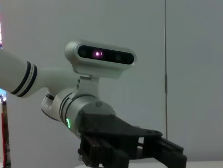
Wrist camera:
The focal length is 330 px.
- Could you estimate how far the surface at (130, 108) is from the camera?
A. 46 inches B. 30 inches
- B
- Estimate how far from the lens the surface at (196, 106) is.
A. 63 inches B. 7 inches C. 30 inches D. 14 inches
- C
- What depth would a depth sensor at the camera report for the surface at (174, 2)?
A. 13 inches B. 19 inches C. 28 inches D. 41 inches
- C
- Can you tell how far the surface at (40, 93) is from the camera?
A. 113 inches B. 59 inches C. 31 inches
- C
